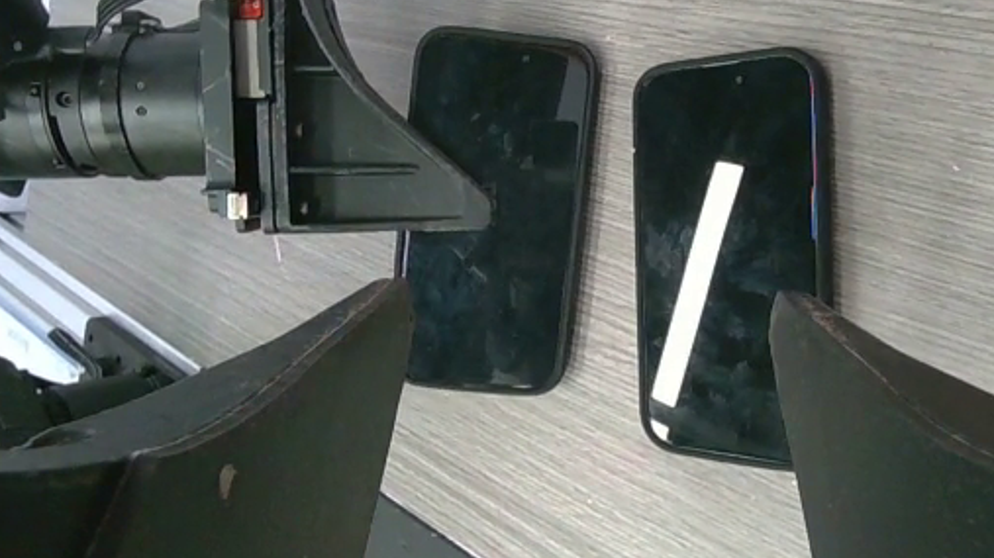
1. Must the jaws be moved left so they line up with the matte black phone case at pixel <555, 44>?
Yes.
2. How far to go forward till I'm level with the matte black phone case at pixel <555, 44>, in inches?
7.2 inches.
